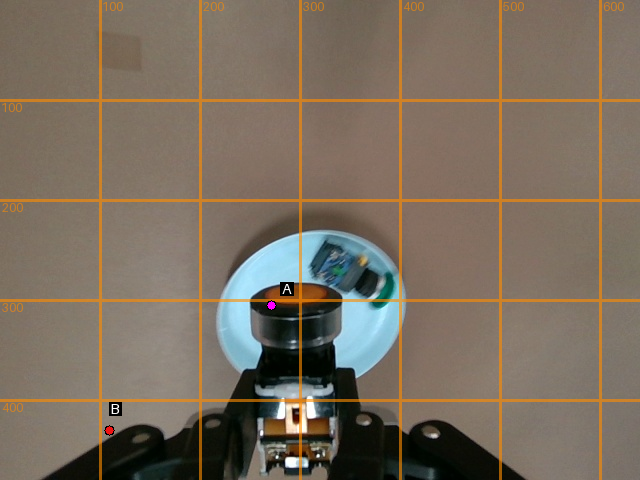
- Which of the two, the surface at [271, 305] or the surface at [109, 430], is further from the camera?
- The surface at [109, 430]
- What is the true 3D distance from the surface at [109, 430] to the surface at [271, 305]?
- 38.5 centimeters
